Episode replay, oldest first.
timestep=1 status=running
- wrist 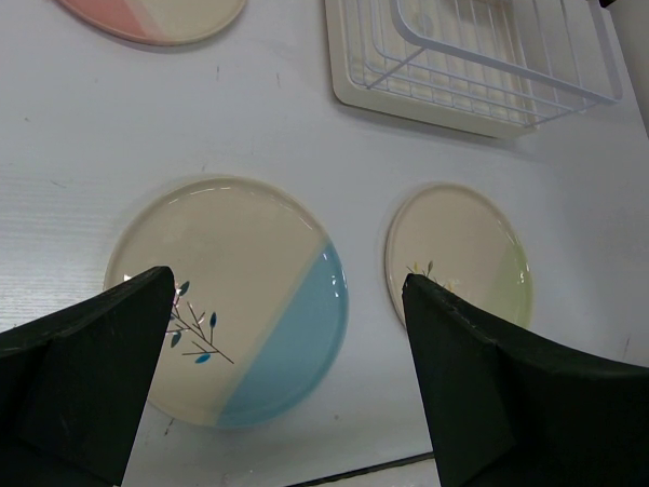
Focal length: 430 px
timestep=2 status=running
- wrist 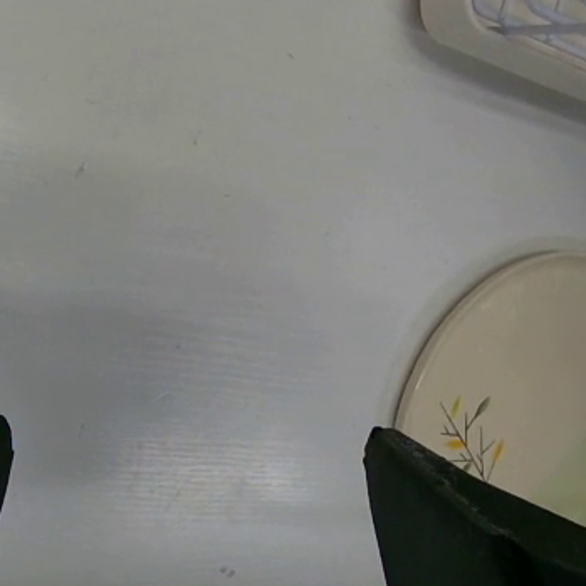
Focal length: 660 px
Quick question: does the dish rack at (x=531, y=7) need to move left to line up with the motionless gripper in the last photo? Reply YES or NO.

YES

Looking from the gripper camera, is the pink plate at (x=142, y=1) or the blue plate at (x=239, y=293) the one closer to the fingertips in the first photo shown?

blue plate

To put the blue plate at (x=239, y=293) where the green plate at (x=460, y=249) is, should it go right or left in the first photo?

right

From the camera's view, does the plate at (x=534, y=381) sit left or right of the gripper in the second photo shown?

right

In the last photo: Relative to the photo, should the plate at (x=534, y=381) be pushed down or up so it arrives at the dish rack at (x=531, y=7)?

up

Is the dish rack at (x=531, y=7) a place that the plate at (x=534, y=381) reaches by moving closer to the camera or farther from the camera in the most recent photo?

closer

